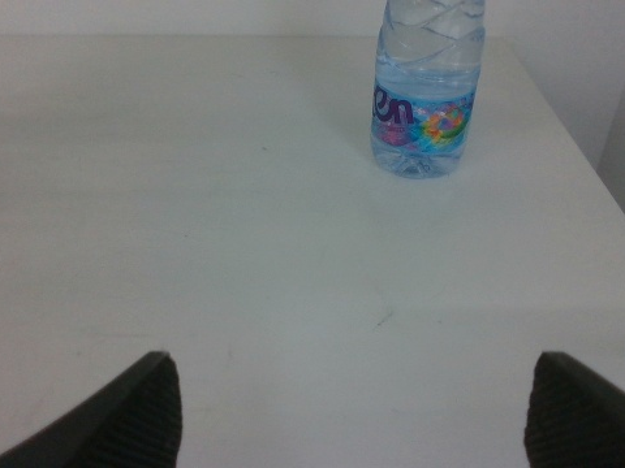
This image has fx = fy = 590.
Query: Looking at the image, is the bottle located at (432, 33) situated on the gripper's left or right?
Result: right
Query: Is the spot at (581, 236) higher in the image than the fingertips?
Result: yes
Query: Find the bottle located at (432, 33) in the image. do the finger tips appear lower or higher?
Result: lower
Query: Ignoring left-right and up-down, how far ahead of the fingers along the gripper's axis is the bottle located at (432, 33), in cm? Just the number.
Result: 26
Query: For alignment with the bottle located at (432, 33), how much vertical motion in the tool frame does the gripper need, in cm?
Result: up: 6
